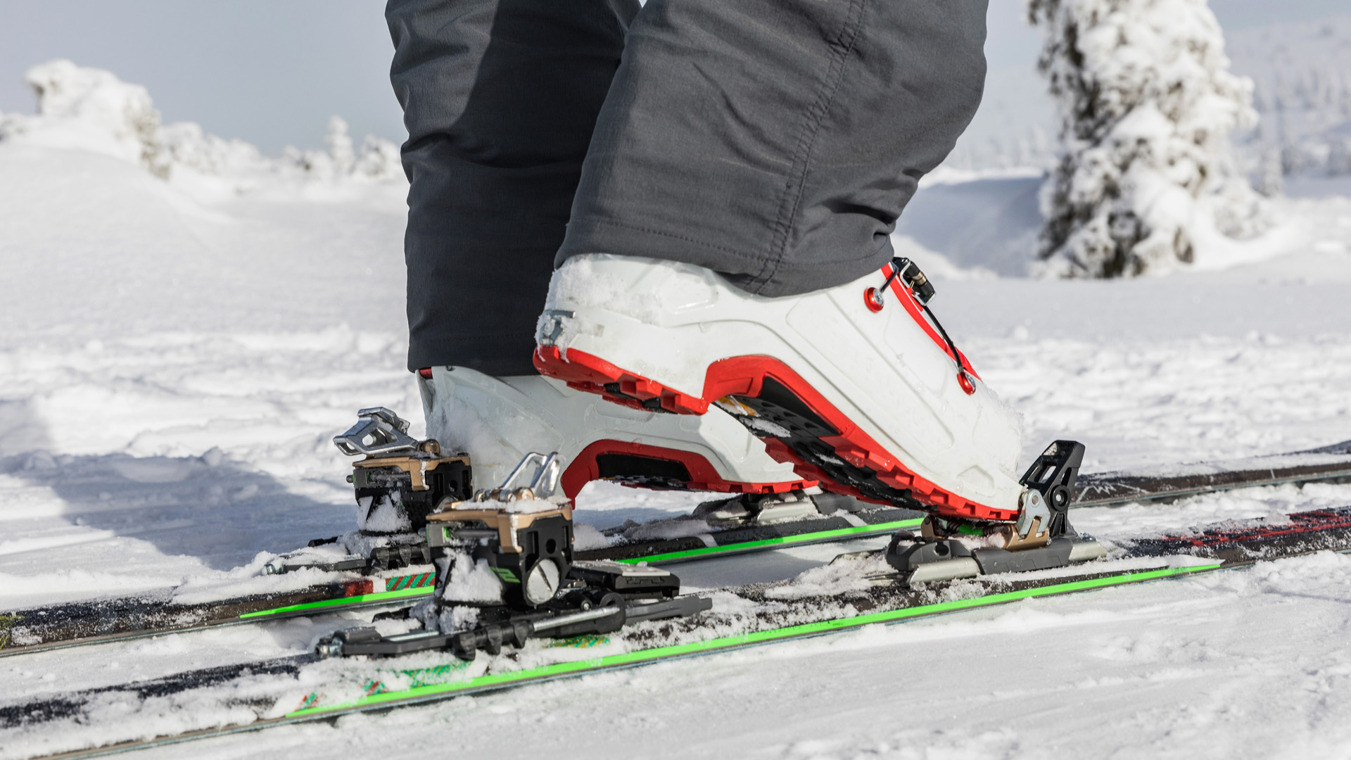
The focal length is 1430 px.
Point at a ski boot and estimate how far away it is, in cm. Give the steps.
Position in the image: (807, 380)
Endpoints: (552, 287), (1066, 498)
Span in the image = sqrt((1066 - 552)^2 + (498 - 287)^2) = 556 px
Real span: about 30.0 cm
Depth = focal length * real span / span in the image = 1430 * 30.0 / 556 = 77.2 cm
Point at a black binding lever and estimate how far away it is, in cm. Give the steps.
Position in the image: (1055, 480)
Endpoints: (1051, 537), (1060, 441)
Span in the image = sqrt((1060 - 1051)^2 + (537 - 441)^2) = 96 px
Real span: about 6.0 cm
Depth = focal length * real span / span in the image = 1430 * 6.0 / 96 = 89.4 cm
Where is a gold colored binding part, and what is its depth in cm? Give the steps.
Position in the image: (496, 519)
Endpoints: (427, 517), (571, 521)
Span in the image = sqrt((571 - 427)^2 + (521 - 517)^2) = 144 px
Real span: about 6.7 cm
Depth = focal length * real span / span in the image = 1430 * 6.7 / 144 = 66.5 cm
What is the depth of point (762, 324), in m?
0.738
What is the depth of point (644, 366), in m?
0.695
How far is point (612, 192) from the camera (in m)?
0.697
